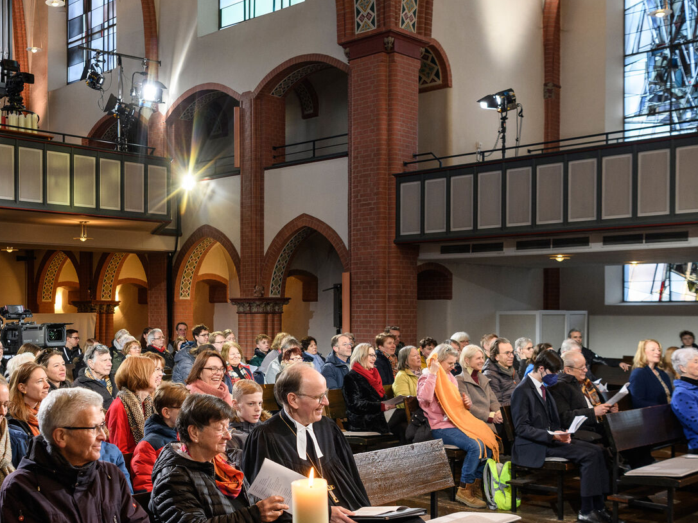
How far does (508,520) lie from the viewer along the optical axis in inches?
168

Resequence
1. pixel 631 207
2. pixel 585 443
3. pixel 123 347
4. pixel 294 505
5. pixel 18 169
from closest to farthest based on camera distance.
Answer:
pixel 294 505 < pixel 585 443 < pixel 123 347 < pixel 631 207 < pixel 18 169

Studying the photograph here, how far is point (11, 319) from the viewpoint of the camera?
13.1 m

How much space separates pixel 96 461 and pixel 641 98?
1440 centimetres

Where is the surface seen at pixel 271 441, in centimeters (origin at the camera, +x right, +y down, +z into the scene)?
(-33, 77, 360)

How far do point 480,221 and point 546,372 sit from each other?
572cm

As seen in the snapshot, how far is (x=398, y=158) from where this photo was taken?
13645 millimetres

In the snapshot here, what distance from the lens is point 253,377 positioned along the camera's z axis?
944 cm

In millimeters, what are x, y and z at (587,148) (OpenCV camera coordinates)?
(3136, -1481, 11903)

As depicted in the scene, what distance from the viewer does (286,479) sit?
3.19m

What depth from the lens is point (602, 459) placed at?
5882 mm

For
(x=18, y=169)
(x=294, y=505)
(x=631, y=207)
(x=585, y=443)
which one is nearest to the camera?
(x=294, y=505)

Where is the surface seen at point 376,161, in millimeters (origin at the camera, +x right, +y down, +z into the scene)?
(402, -1533, 13481)

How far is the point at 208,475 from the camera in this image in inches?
123

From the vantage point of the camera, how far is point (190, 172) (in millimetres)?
16884

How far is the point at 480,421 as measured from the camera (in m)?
6.55

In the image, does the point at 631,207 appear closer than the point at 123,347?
No

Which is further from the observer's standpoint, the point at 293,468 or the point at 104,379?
the point at 104,379

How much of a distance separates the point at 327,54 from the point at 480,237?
4.09 meters

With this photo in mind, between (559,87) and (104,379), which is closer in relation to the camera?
(104,379)

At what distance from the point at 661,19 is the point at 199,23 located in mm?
8195

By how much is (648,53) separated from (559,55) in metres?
1.48

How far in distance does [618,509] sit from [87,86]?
50.7 ft
